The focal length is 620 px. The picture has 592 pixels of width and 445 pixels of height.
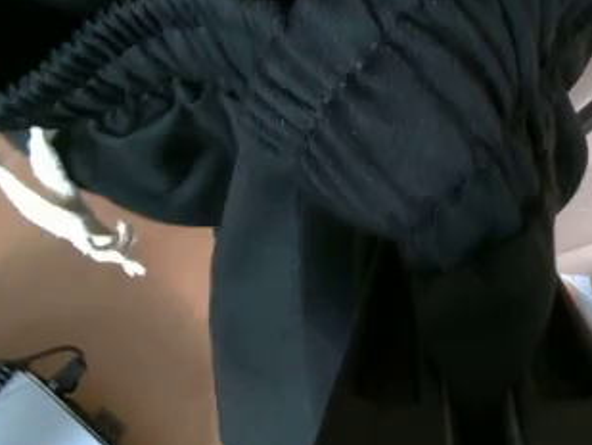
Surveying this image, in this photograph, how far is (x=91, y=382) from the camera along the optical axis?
108.7 centimetres

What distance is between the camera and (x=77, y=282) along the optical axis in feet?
3.696

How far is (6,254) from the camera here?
3.687 ft

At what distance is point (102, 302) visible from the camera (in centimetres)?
112.3

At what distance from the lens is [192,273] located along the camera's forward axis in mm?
1153

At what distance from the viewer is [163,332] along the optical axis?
1.123 metres

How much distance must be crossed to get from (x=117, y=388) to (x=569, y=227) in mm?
832

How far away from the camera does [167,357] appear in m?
1.112

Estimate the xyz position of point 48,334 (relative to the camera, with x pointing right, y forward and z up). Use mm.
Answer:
(-401, 1100, -186)

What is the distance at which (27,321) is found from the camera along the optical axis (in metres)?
1.102

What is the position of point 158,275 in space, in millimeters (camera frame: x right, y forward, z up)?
(-236, 1146, -93)

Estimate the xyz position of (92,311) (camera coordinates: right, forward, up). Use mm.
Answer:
(-336, 1118, -152)

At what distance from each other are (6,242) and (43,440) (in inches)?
16.15

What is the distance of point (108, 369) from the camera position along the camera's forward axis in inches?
43.20
